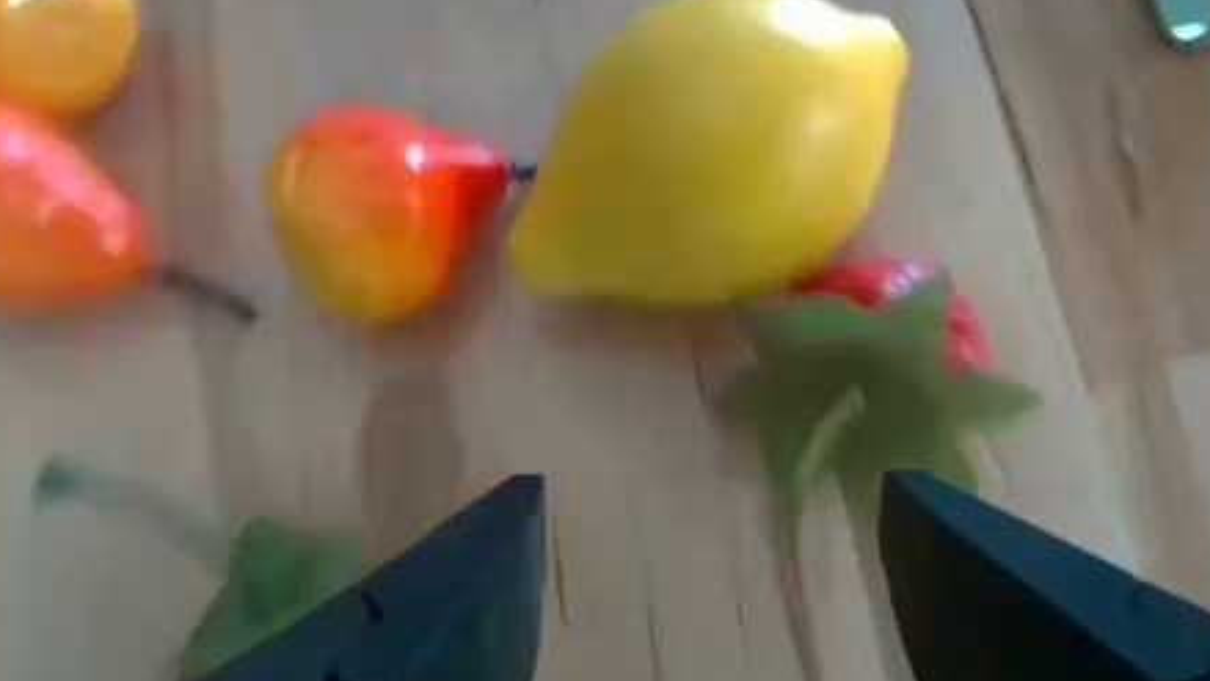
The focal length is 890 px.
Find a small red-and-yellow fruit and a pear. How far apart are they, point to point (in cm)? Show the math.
Small red-and-yellow fruit: pixel (381, 216), depth ≈ 12.3 cm
Pear: pixel (6, 216), depth ≈ 12.3 cm
Offset in the image plane ≈ 5.2 cm
Depth offset = 12.3 − 12.3 = 0.0 cm
Total distance = √(offset in the image plane² + depth offset²) = √(5.2² + 0.0²) = 5.2 cm
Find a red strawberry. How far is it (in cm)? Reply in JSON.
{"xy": [880, 332], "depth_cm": 12.7}
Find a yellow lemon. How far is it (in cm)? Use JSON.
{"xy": [709, 141], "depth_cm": 11.5}
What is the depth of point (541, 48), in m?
0.156
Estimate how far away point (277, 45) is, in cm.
15.4
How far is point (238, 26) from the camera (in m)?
0.155
